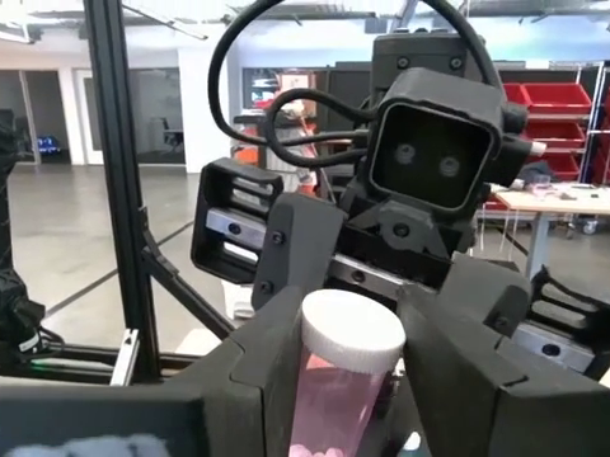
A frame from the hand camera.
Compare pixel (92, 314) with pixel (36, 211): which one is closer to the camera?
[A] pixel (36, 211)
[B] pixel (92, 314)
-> B
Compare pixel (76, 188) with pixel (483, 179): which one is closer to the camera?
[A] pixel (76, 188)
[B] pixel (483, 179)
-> B
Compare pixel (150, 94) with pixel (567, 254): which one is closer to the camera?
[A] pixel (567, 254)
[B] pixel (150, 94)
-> A
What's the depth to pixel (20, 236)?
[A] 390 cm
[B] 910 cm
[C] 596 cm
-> A
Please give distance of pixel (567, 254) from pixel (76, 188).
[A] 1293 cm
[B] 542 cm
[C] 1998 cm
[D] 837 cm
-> B
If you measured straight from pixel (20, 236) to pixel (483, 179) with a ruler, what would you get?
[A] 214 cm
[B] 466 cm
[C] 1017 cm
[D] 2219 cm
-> B
